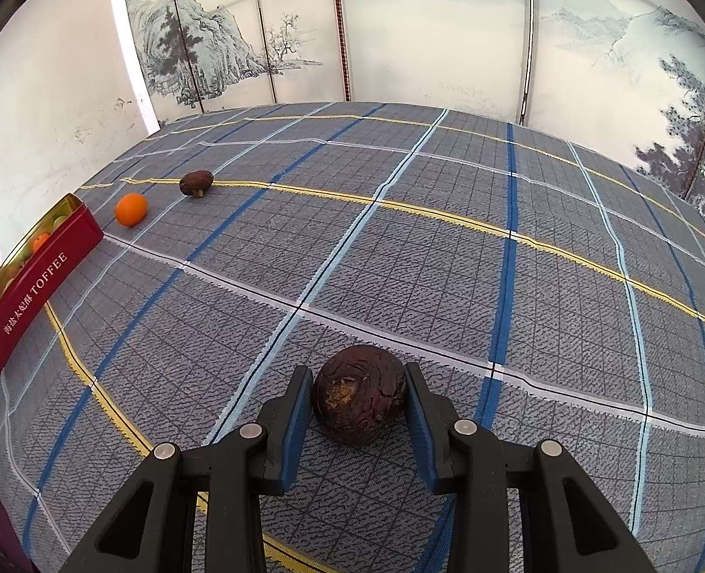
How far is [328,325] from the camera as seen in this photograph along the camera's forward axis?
148 mm

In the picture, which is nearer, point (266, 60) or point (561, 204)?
point (561, 204)

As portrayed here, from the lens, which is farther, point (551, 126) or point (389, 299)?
point (551, 126)

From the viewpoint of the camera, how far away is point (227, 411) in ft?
0.393

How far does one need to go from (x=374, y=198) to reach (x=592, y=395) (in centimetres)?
20.0

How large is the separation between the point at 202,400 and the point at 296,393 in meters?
0.065

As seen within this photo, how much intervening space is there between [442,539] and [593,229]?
0.252 metres

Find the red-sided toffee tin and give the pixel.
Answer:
(35, 286)

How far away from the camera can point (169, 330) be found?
15.3 cm

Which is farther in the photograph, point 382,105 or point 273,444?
point 382,105

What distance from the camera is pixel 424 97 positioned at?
2.182 ft

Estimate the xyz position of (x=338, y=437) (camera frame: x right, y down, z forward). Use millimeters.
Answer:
(-5, 55, 98)

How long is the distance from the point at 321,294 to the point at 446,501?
12.1 centimetres

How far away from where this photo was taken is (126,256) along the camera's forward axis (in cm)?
21.4

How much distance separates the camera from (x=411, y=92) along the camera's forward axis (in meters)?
0.667

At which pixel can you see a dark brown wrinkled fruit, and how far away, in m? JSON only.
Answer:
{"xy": [359, 394], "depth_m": 0.096}

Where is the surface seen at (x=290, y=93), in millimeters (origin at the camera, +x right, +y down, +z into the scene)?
(-235, -736, 939)

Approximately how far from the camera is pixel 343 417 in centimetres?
9.4

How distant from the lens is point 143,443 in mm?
106
